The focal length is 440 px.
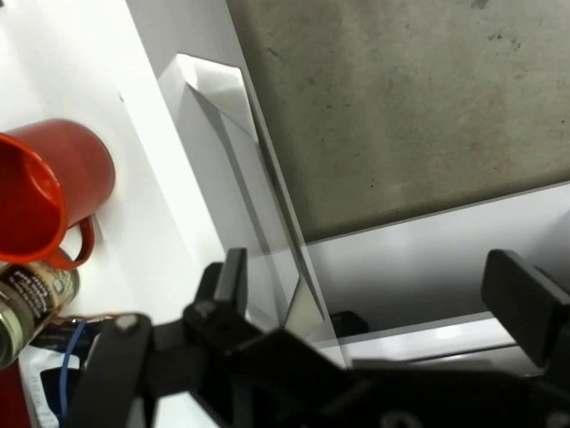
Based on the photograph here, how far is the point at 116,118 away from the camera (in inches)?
12.93

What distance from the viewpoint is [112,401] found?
83mm

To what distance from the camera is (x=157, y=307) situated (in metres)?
0.394

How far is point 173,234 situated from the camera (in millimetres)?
361

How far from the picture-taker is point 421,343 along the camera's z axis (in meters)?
0.638

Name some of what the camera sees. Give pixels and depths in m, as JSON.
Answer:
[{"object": "silver bar handle", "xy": [233, 112], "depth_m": 0.221}]

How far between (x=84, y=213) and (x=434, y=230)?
107.7 cm

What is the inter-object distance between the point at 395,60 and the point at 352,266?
0.585 m

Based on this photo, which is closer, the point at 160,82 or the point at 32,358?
the point at 160,82

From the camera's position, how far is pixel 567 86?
1.128m

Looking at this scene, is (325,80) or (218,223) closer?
(218,223)

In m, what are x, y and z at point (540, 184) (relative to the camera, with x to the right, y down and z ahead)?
(0.722, -0.083, 1.236)

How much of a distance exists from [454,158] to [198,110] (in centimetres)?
115.6

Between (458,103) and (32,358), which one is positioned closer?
(32,358)

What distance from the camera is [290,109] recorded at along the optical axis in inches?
49.30

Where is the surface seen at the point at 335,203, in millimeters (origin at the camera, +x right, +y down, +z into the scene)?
(156, -32, 1346)

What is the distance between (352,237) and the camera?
1274mm

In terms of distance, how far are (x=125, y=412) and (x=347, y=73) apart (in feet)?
3.955
